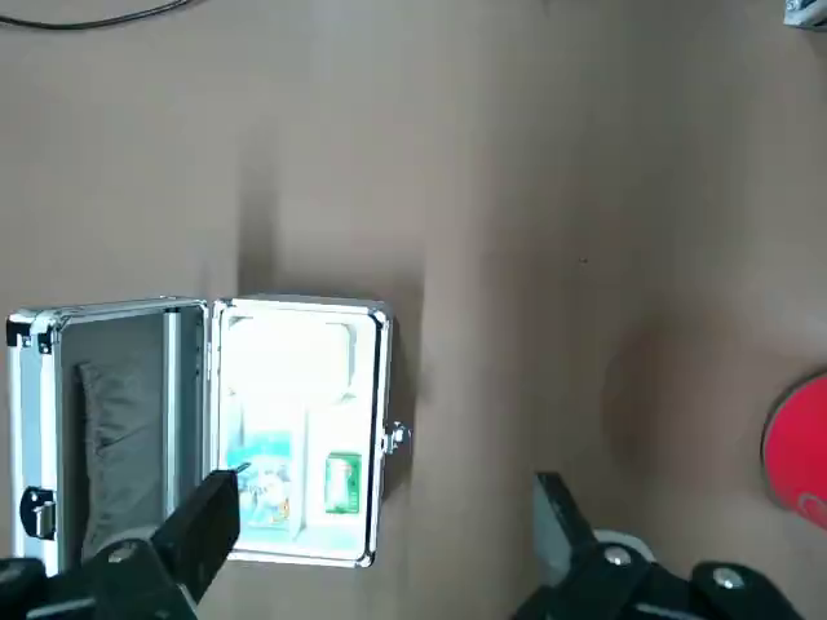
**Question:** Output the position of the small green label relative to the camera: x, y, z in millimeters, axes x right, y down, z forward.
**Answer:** (-72, 153, 495)

